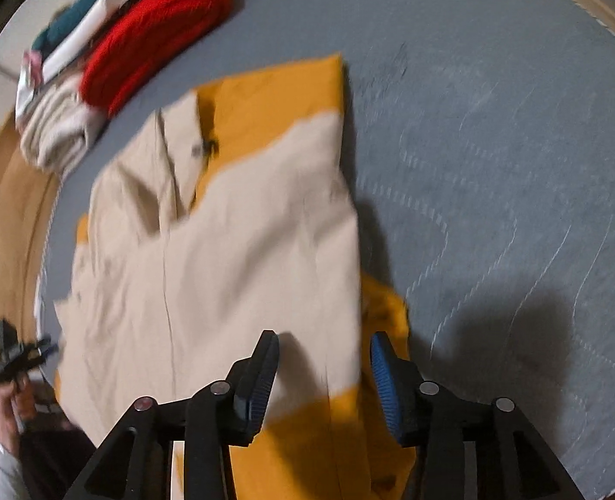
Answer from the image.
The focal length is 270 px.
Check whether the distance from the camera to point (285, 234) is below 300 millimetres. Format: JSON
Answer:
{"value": true}
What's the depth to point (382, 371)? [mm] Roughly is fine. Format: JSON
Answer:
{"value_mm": 90}
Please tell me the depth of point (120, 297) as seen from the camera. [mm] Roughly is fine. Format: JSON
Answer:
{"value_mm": 235}
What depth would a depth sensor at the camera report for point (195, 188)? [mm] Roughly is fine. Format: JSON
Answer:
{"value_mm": 258}
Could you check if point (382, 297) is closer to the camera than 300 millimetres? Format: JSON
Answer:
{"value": true}
